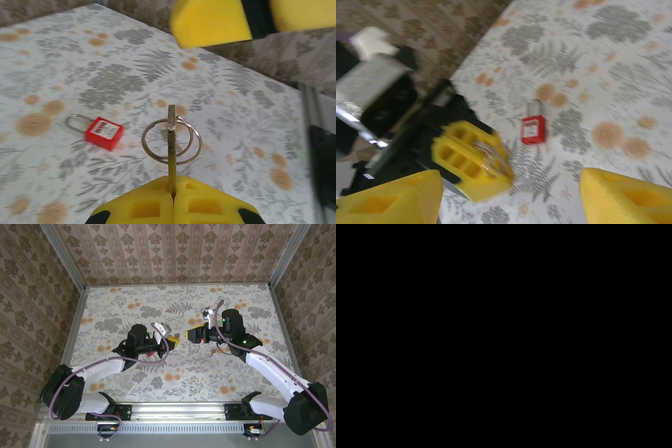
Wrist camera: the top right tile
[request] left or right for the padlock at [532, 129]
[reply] Right.
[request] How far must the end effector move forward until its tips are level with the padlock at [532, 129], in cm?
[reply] Roughly 24.3 centimetres.
